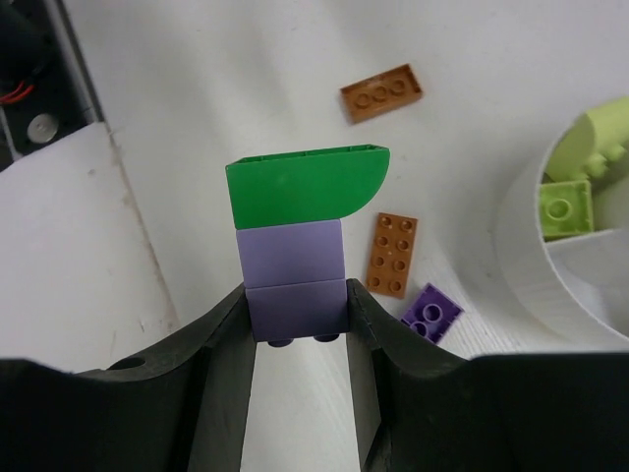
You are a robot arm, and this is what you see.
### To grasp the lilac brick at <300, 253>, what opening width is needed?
Around 0.7 inches

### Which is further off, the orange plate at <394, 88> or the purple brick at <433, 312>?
The orange plate

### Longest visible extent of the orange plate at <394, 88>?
Around 2.5 inches

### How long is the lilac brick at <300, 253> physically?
Around 1.2 inches

